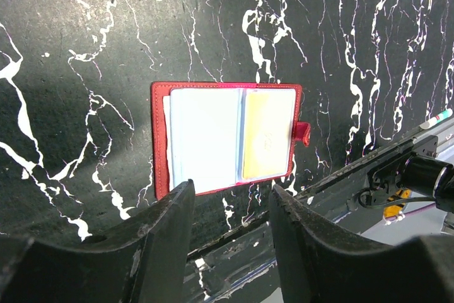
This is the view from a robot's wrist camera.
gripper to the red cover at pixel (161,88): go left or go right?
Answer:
The answer is left.
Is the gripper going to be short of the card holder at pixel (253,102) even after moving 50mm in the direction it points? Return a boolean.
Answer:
True
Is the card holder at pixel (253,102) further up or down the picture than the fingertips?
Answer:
In the picture, the card holder at pixel (253,102) appears further up.
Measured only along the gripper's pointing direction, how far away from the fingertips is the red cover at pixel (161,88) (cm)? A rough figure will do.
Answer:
Estimated 10cm.
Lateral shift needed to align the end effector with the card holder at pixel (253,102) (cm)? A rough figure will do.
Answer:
Approximately 2cm right.
